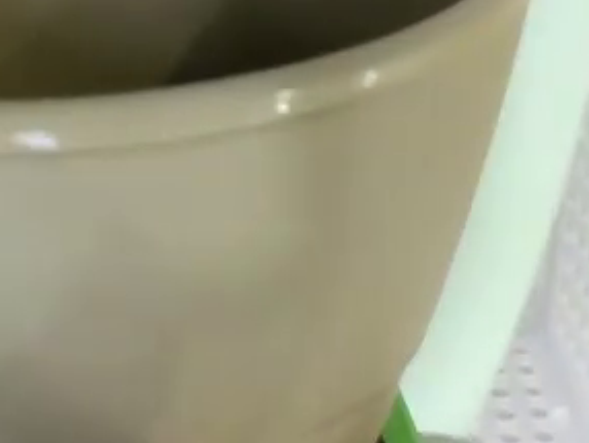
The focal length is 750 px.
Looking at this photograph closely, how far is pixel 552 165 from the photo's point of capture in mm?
174

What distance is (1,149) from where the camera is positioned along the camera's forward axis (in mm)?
44

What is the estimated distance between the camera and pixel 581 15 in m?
0.157

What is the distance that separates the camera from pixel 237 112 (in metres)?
0.047
